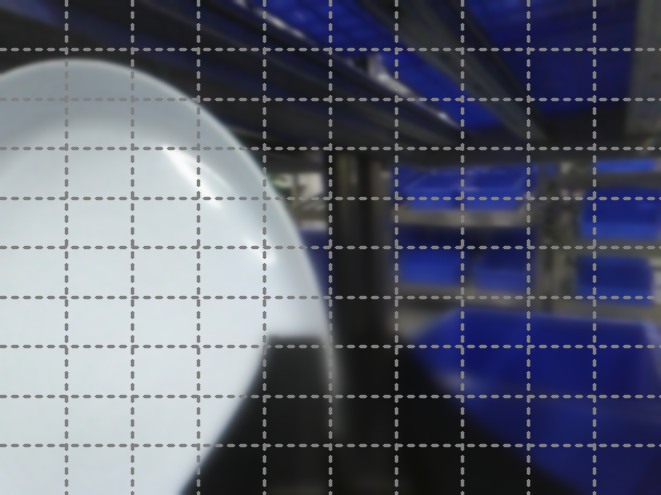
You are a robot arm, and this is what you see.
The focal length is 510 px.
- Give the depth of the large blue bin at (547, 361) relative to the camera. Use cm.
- 90.7 centimeters
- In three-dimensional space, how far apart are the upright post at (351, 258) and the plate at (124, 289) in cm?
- 67.4 centimeters
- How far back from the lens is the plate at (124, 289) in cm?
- 16.3 centimeters
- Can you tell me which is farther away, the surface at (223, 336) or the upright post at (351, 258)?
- the upright post at (351, 258)
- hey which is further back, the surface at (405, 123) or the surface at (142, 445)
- the surface at (405, 123)
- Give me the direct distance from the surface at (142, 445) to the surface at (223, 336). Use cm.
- 4.3 centimeters
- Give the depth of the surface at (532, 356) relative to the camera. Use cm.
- 91.9 centimeters
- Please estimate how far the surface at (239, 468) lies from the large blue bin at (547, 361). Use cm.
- 94.6 centimeters
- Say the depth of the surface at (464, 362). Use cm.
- 96.8 centimeters
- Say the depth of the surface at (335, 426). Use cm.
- 8.9 centimeters
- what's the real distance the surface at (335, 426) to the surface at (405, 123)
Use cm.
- 64.2 centimeters
